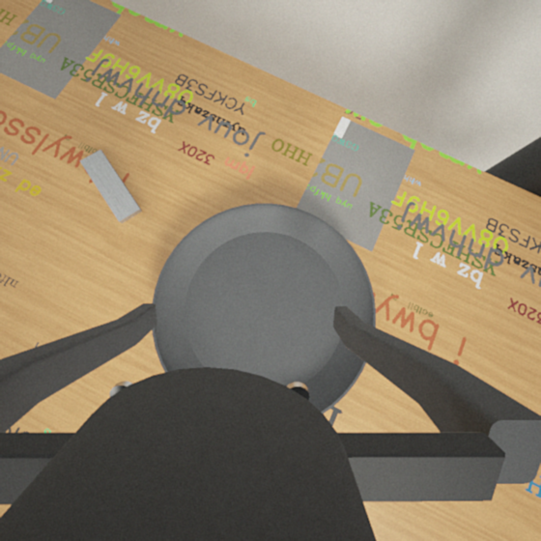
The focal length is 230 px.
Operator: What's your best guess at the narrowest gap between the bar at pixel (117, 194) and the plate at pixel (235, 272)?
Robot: 5.0 cm
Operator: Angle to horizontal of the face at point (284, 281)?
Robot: 0°
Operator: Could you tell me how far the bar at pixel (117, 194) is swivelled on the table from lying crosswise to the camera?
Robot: 55°
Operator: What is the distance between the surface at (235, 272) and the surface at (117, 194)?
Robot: 11.4 cm
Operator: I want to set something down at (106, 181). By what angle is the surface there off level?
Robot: 0°
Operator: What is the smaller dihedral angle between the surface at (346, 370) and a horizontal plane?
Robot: 39°
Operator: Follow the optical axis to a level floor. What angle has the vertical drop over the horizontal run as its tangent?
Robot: 80°
